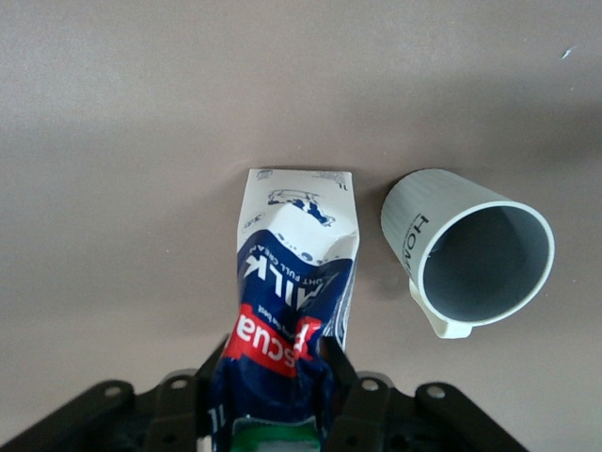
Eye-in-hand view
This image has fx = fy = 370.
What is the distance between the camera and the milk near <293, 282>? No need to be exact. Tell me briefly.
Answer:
About 16 cm.
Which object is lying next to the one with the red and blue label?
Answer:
a white mug
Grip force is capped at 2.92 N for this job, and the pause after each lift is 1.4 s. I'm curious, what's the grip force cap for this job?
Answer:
2.92 N
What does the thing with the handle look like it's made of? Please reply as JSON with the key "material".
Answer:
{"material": "ceramic"}
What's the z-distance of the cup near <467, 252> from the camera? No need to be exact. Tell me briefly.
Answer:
27 cm, roughly.
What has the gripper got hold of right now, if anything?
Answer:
a milk carton
